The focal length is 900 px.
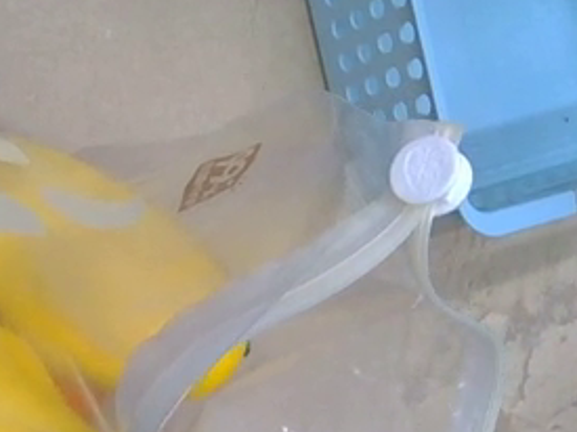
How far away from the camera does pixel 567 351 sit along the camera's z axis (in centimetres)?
52.0

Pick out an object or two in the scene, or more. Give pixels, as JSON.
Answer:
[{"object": "whitish zipper", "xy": [280, 288]}]

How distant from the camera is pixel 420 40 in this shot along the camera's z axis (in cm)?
37.0

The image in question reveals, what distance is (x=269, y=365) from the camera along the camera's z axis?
419 millimetres

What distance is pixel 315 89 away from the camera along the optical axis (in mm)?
446

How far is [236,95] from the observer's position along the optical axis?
42.5 centimetres

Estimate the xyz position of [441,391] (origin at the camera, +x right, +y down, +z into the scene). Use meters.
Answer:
(0.078, 0.091, 0.469)

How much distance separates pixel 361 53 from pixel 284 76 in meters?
0.044

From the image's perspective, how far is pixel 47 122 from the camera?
377 millimetres

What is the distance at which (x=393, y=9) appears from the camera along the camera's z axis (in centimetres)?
38.1

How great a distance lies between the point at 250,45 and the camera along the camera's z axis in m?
0.431

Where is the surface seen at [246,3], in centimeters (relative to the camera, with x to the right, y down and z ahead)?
(-2.1, -9.8, 43.2)

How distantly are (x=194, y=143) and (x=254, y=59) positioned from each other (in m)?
0.052

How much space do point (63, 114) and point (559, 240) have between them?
28.8 cm
